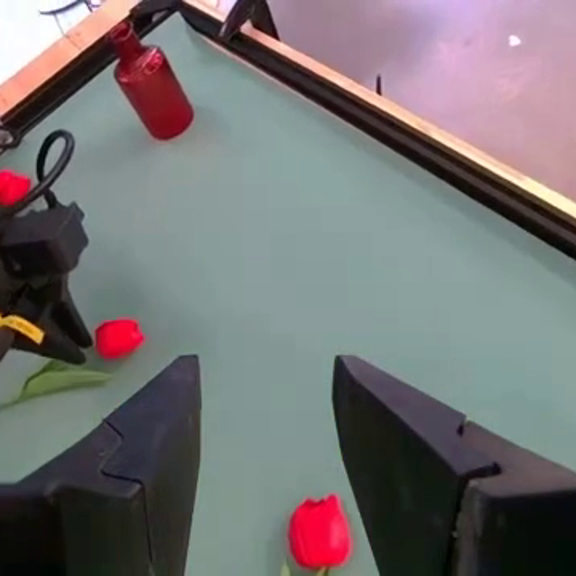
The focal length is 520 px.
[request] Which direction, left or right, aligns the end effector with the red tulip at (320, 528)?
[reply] From what I can see, right.
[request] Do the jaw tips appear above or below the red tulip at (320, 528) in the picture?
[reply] In the picture, the jaw tips are above the red tulip at (320, 528).
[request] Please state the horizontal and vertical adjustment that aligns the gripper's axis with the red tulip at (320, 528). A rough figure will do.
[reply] Move the gripper 0.05 metres right and 0.21 metres down.
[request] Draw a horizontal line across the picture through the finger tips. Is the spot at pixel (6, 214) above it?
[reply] Yes.
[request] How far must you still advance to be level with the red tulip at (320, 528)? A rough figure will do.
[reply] The red tulip at (320, 528) is 0.17 metres ahead.
